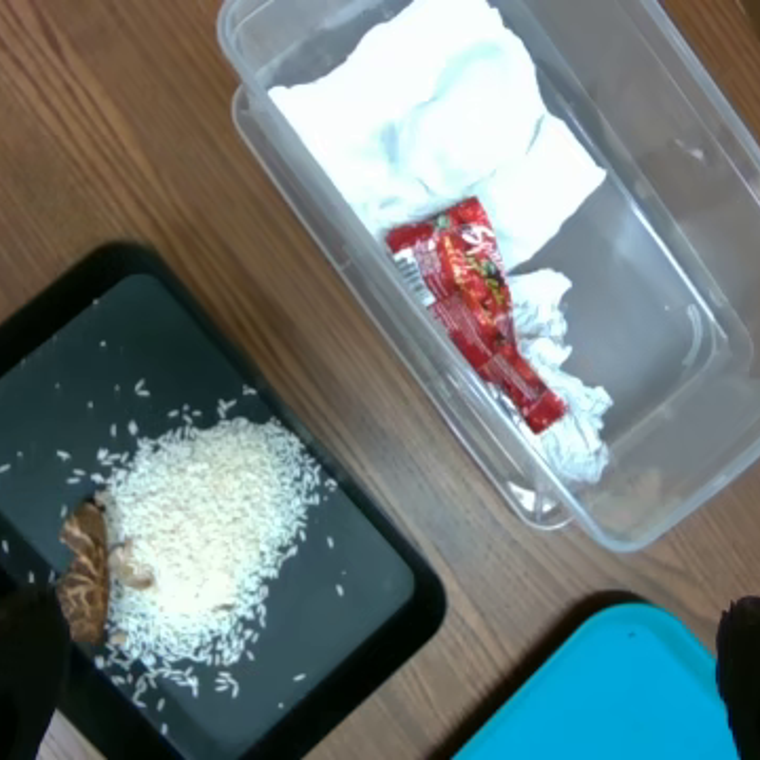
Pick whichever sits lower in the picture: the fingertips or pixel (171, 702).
Pixel (171, 702) is lower in the picture.

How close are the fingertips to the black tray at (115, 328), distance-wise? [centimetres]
The fingertips are 33.5 cm from the black tray at (115, 328).

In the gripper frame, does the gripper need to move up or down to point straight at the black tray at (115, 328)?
To aim directly at the black tray at (115, 328), the end effector must shift, in its own frame, down.

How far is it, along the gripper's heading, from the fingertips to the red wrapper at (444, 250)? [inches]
Still 11.8 in.

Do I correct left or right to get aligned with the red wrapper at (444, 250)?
Hmm, right.

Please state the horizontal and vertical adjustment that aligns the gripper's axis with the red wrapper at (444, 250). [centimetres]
Aligning the claw with the red wrapper at (444, 250) in the gripper's own frame takes 2.5 cm right and 2.8 cm down.

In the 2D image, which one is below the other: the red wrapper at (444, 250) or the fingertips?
In the 2D image, the fingertips are below the red wrapper at (444, 250).

